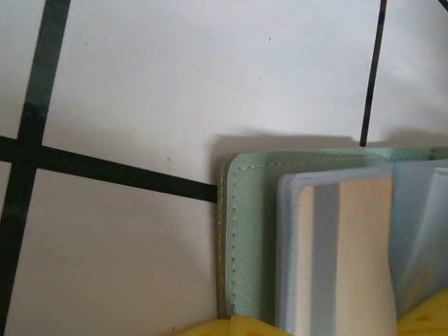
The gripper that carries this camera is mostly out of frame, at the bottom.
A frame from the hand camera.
Give the fingertip-relative position of the soft grey-green folding card holder at pixel (249, 177), gripper frame.
A. 5 mm to the right / 35 mm up / 16 mm forward
B. 5 mm to the right / 35 mm down / 16 mm forward
A. 5 mm to the right / 35 mm up / 16 mm forward
